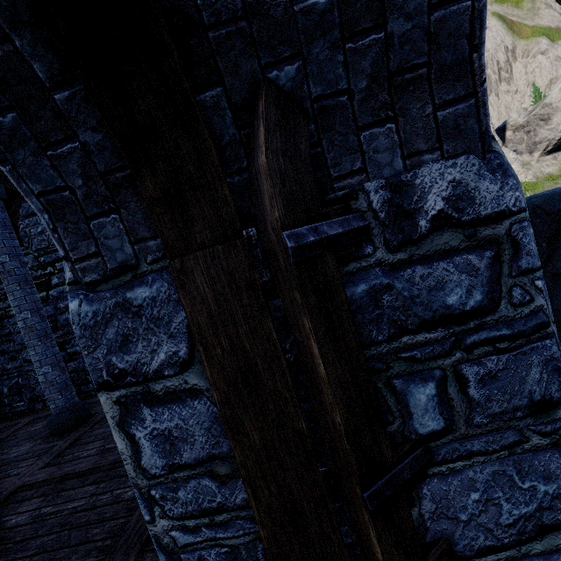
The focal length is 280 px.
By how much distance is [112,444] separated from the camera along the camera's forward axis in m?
4.73

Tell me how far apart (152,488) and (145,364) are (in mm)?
706

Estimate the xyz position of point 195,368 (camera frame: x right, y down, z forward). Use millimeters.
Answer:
(-442, 455, 1449)

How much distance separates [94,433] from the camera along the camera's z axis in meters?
5.43

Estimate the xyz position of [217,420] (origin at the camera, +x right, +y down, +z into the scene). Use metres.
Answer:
(-0.33, 0.73, 1.47)

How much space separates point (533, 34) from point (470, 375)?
2888 inches

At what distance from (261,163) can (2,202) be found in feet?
25.2

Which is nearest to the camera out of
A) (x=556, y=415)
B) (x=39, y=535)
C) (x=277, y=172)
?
(x=277, y=172)

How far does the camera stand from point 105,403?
153 cm

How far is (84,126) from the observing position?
1205 millimetres

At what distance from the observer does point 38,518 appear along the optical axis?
344 cm

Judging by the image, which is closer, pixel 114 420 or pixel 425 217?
pixel 425 217

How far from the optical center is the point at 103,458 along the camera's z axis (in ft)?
14.1

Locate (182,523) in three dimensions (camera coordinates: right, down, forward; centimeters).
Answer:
(-54, 134, 154)

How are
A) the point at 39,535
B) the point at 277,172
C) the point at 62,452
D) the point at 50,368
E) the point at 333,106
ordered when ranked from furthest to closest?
the point at 50,368
the point at 62,452
the point at 39,535
the point at 333,106
the point at 277,172

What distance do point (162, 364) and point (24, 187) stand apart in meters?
1.06

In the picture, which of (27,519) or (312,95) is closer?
(312,95)

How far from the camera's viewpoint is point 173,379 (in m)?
1.46

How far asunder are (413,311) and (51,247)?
10350 mm

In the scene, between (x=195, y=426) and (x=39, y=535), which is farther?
(x=39, y=535)

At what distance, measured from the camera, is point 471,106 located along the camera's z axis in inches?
47.8

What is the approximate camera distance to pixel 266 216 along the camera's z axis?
1.21 meters

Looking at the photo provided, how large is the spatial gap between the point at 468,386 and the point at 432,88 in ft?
4.48
